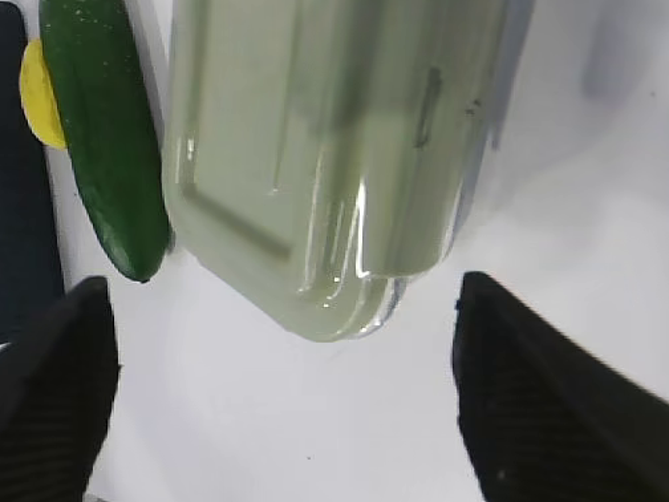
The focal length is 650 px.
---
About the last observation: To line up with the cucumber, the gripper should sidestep left.
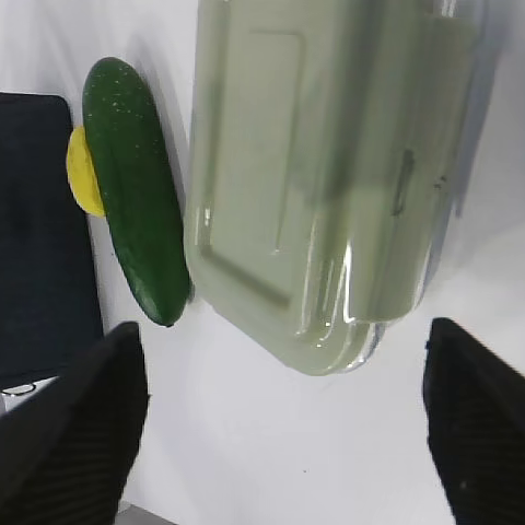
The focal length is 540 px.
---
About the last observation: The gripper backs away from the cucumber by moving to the right.
